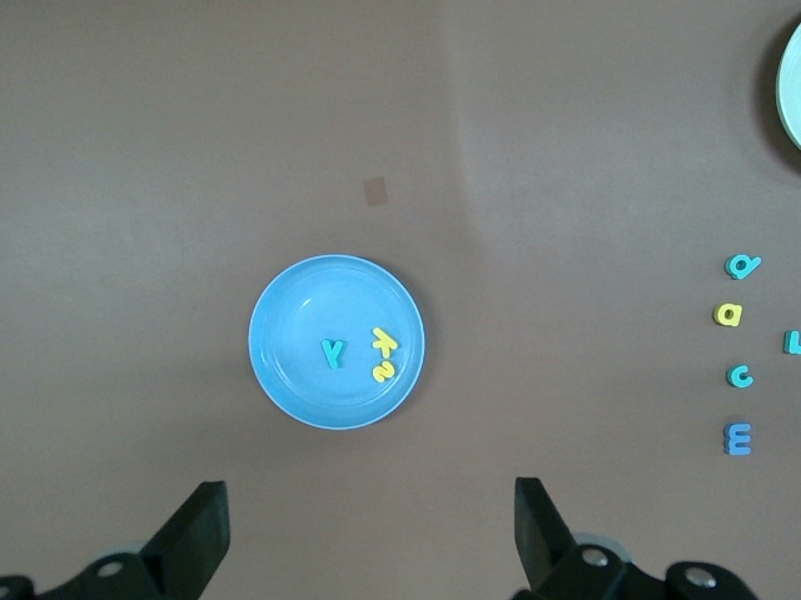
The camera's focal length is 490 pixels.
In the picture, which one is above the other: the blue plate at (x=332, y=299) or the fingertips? the blue plate at (x=332, y=299)
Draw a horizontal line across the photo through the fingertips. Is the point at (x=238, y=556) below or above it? below
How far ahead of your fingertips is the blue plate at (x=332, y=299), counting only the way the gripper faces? 39.6 centimeters
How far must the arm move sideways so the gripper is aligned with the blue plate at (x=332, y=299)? left 7.3 centimeters
